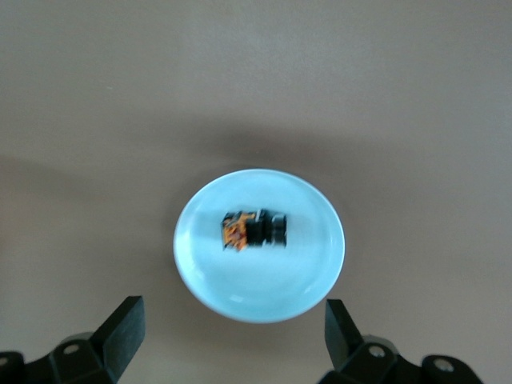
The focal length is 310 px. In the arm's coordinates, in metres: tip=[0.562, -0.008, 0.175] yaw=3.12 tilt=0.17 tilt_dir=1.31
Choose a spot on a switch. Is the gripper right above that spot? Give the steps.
Switch: at (254, 230)
Where the gripper would land: (252, 203)
Gap right in the image ≈ 0.002 m
Gap up in the image ≈ -0.020 m
Image right, in the arm's axes = (cos(yaw), sin(yaw)) = (cos(3.12), sin(3.12)) = (-1.000, 0.022)
Image up, in the arm's axes = (-sin(yaw), cos(yaw)) = (-0.022, -1.000)
Move = gap right · image right + gap up · image up = 0.002 · (-1.000, 0.022) + (-0.020) · (-0.022, -1.000) = (-0.002, 0.020) m
Goal = tip + move = (0.562, -0.008) + (-0.002, 0.020) = (0.560, 0.012) m
Distance to move = √((-0.002)² + 0.020²) = 0.02010 m
Lined up (within 0.02 m)? 0.02010 ≥ 0.02, so no
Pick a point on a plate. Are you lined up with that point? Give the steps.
Plate: at (264, 293)
Where the gripper would land: (252, 203)
Gap right in the image ≈ 0.012 m
Gap up in the image ≈ -0.111 m
Image right, in the arm's axes = (cos(yaw), sin(yaw)) = (cos(3.12), sin(3.12)) = (-1.000, 0.022)
Image up, in the arm's axes = (-sin(yaw), cos(yaw)) = (-0.022, -1.000)
Move = gap right · image right + gap up · image up = 0.012 · (-1.000, 0.022) + (-0.111) · (-0.022, -1.000) = (-0.010, 0.111) m
Goal = tip + move = (0.562, -0.008) + (-0.010, 0.111) = (0.552, 0.103) m
Distance to move = √((-0.010)² + 0.111²) = 0.111 m
Lined up (within 0.02 m)? 0.111 ≥ 0.02, so no
